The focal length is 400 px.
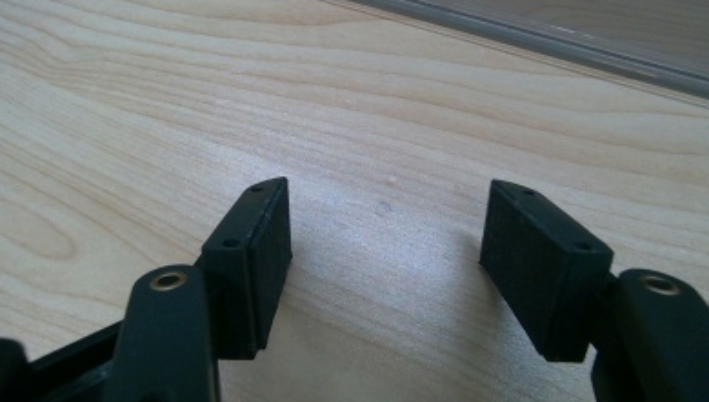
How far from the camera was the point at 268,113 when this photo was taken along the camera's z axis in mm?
136

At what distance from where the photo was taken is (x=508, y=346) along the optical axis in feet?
0.332

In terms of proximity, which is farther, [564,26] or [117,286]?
[564,26]

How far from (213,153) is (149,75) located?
45 millimetres

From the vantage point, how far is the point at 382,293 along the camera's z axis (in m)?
0.107

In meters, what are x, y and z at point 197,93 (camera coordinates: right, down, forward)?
(-0.056, -0.038, 0.140)

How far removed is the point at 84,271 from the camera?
110mm

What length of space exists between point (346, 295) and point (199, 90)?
0.297ft

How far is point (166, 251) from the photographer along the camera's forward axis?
4.45 inches

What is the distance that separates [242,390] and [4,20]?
175mm

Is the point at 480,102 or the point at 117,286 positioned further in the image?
the point at 480,102

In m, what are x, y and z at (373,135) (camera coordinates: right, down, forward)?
(0.006, -0.022, 0.132)

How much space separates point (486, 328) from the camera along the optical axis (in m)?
0.103

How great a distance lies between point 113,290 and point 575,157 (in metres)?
0.145

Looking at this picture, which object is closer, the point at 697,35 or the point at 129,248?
the point at 129,248

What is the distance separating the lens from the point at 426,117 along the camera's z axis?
13.5 centimetres

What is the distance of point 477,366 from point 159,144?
0.117 metres

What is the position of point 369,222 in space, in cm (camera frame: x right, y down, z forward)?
(0.5, 0.6, 11.7)

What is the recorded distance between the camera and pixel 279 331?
4.05 inches

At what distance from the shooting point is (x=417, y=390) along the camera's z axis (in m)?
0.096

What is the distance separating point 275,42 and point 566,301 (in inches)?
5.24
